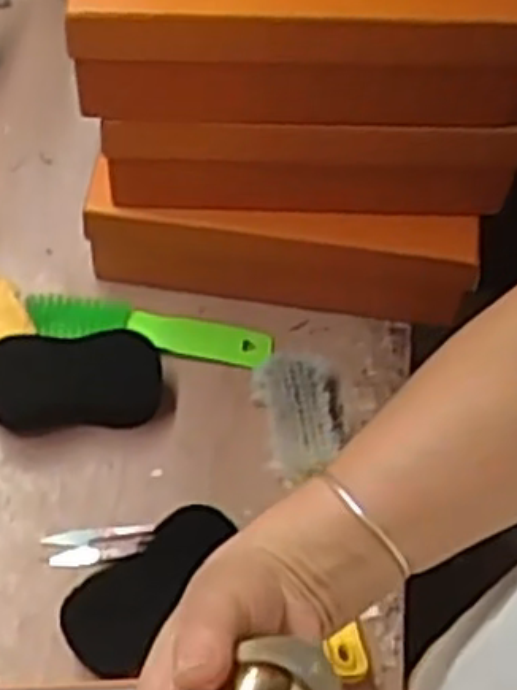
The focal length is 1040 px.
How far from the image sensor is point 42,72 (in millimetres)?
955

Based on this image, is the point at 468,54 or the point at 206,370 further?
the point at 206,370

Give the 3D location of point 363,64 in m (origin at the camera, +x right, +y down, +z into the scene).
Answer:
(0.065, -0.173, 0.641)

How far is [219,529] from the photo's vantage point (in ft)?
2.277

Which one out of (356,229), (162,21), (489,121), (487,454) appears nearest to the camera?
(487,454)

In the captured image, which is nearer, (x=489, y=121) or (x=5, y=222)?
(x=489, y=121)

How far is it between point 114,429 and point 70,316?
9.2 cm

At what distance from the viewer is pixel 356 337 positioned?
813 mm

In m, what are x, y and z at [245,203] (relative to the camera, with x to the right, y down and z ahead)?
(-0.010, -0.102, 0.754)

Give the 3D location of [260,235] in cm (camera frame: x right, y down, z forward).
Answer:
(0.2, -8.1, 77.0)

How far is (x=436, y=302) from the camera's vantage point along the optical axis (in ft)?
2.686

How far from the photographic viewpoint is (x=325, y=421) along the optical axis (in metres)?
0.735

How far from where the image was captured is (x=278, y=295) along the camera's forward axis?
0.817 meters

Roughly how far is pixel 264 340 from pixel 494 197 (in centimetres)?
19.8

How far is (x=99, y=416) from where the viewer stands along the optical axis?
0.762 m

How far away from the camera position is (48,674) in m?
0.655

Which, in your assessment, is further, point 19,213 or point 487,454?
point 19,213

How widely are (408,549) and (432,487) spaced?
29 mm

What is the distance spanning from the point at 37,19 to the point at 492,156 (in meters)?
0.499

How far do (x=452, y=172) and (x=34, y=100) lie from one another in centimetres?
41.1

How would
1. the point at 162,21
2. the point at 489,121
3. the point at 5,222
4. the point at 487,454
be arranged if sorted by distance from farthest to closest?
1. the point at 5,222
2. the point at 489,121
3. the point at 162,21
4. the point at 487,454

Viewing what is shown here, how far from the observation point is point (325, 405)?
0.741 m

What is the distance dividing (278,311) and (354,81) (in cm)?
22.2
